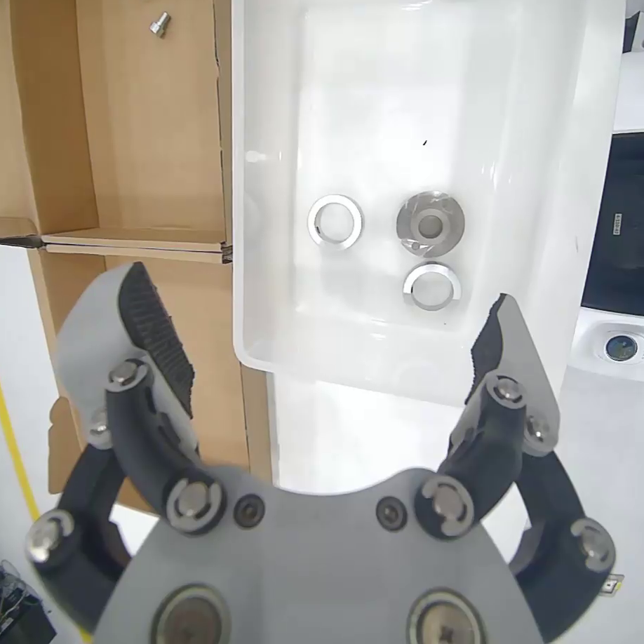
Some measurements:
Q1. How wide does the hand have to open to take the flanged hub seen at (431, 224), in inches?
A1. about 2.2 inches

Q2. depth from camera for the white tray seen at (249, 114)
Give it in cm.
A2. about 22.5 centimeters

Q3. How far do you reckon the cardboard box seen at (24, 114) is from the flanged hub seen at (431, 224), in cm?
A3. about 39.0 centimeters

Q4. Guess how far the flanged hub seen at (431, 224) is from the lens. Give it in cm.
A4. about 27.2 centimeters

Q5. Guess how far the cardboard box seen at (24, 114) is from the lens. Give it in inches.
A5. about 11.9 inches

